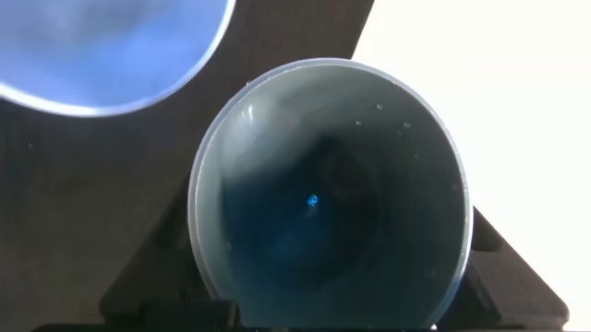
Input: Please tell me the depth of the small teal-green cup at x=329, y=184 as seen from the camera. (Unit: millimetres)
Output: ~141 mm
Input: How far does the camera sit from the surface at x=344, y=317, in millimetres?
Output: ~89 mm
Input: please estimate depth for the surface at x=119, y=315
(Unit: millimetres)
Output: ~64 mm
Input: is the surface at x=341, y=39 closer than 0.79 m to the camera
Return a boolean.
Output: true
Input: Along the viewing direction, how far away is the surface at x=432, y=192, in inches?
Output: ~3.5 in
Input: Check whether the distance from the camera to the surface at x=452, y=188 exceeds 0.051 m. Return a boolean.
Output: true
